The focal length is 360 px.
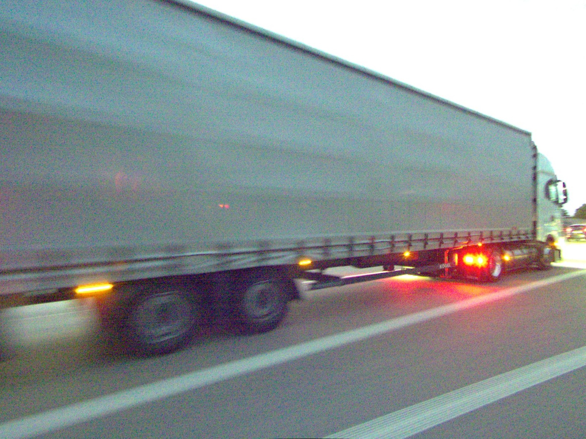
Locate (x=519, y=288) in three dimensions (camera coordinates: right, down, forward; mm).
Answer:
(4971, 1467, 7644)

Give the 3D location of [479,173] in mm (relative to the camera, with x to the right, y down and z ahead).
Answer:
(4410, -1048, 8274)

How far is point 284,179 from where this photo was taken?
16.5 ft

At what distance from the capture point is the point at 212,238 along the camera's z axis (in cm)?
437

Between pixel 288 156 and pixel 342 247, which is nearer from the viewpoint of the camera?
pixel 288 156

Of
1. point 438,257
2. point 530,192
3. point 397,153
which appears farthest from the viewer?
point 530,192

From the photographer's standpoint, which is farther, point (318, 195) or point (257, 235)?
point (318, 195)

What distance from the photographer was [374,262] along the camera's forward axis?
690 centimetres

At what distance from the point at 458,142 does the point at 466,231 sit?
6.28 ft

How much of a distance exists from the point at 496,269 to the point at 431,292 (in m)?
3.19

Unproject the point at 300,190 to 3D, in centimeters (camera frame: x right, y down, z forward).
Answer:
(12, -41, 519)

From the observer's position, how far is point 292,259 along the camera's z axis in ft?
16.2

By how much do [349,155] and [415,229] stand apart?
84.3 inches

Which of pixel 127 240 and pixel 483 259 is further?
pixel 483 259

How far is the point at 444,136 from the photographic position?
7.47 m

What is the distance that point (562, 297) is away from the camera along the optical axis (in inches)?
268

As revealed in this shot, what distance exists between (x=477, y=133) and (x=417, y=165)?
2.61 meters

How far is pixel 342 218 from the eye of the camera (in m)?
5.64

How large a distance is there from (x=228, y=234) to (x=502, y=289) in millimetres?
6294

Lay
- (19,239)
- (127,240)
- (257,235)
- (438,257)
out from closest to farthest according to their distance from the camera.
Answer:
(19,239), (127,240), (257,235), (438,257)

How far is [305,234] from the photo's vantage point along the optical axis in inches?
205

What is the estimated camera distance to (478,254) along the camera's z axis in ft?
27.3

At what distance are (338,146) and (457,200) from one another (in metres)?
3.64
